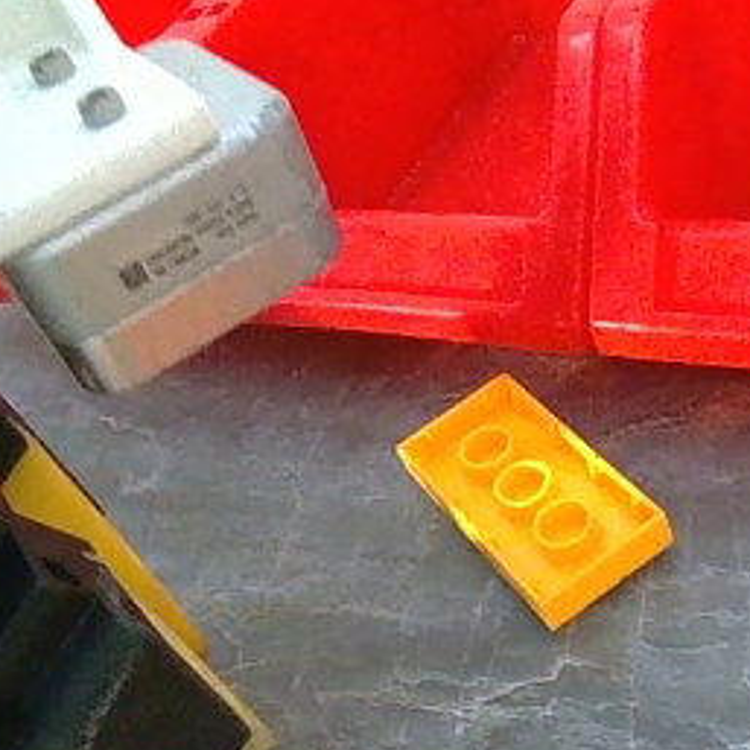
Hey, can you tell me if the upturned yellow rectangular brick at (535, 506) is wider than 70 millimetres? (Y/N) N.
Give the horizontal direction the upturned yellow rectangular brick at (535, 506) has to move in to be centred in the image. Left.
